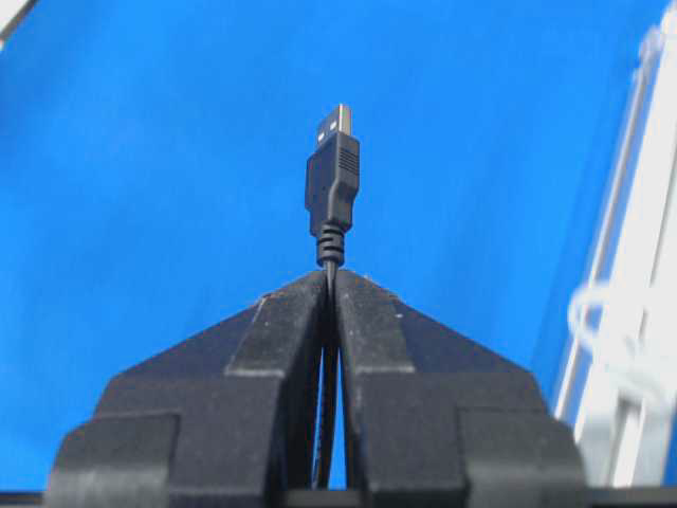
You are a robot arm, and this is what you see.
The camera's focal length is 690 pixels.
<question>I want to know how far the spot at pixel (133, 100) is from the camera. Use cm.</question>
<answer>About 27.5 centimetres.</answer>
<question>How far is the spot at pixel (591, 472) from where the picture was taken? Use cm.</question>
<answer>About 19.9 centimetres.</answer>
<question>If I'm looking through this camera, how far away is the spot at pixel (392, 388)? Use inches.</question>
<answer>About 3.1 inches.</answer>
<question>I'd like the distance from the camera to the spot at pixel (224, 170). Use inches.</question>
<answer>About 10.4 inches.</answer>
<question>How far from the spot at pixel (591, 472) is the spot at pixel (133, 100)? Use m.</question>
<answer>About 0.214 metres.</answer>
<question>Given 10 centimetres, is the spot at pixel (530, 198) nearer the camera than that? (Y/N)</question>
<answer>N.</answer>
